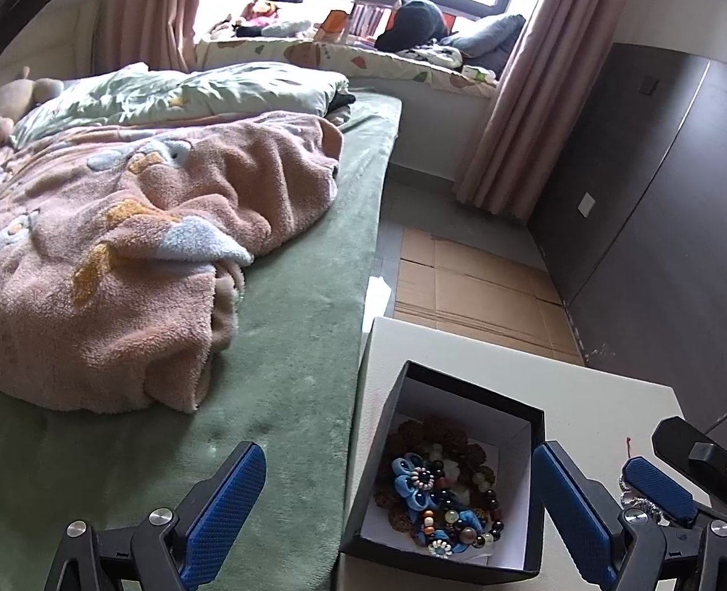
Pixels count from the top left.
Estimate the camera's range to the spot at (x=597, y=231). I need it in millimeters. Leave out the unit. 1064
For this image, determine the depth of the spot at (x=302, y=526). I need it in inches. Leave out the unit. 6.7
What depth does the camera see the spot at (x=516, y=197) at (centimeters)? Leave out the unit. 155.8
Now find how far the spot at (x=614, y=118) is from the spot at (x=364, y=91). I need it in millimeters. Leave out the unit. 1055
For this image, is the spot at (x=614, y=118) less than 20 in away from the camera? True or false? False.
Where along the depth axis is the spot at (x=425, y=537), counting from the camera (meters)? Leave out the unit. 0.158
